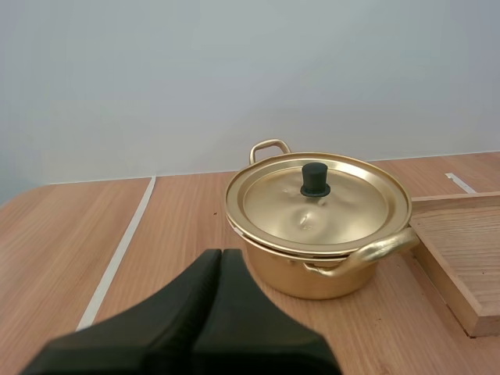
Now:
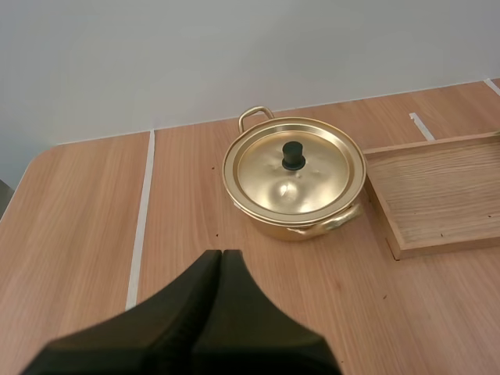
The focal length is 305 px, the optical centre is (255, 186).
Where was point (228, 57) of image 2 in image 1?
[245, 99]
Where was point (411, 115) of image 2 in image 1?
[448, 175]
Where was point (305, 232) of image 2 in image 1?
[332, 273]
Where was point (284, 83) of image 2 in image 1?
[303, 135]
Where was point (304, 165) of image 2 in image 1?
[329, 192]
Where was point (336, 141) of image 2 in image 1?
[368, 177]
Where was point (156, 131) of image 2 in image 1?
[158, 178]
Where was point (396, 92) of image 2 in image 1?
[425, 155]
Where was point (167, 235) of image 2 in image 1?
[142, 282]
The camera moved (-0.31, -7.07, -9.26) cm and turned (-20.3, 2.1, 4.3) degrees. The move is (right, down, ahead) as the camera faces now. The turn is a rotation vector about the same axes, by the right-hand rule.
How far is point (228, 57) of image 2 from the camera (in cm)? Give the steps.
Match in image 1: (245, 99)
Lens distortion: small
Without the rotation = (245, 99) rotated by (20.3, -2.1, -4.3) degrees = (218, -36)
Parallax in y = -36 - 57 = -93 px
Pixels from centre = -36 - 186 = -222 px
Depth = (focal length * move down - pixels from centre * move ahead) / parallax = (305 * (-7.07) - (-222) * (-9.26)) / (-93) = (-2156.35 - 2055.72) / (-93) = -4212.07 / (-93) = 45.3 cm
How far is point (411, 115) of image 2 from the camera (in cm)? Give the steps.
Match in image 1: (448, 175)
Lens distortion: small
Without the rotation = (448, 175) rotated by (20.3, -2.1, -4.3) degrees = (443, 47)
Parallax in y = 47 - 115 = -68 px
Pixels from centre = 47 - 186 = -139 px
Depth = (focal length * move down - pixels from centre * move ahead) / parallax = (305 * (-7.07) - (-139) * (-9.26)) / (-68) = (-2156.35 - 1287.14) / (-68) = -3443.49 / (-68) = 50.6 cm
